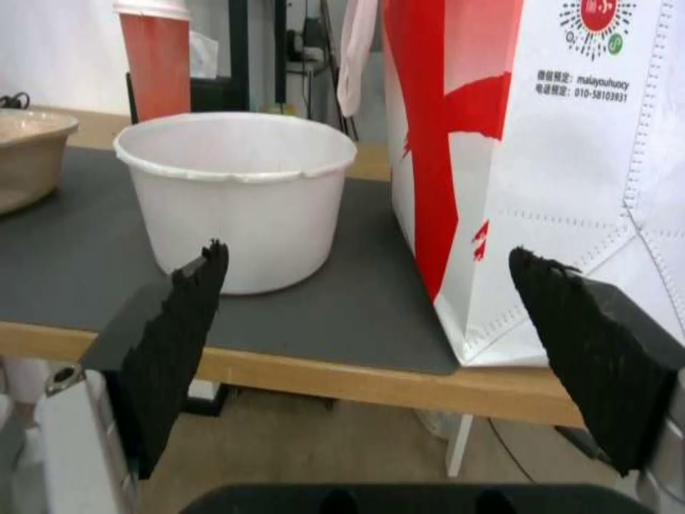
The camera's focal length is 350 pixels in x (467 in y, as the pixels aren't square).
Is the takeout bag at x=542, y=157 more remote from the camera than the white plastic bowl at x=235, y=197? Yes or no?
No
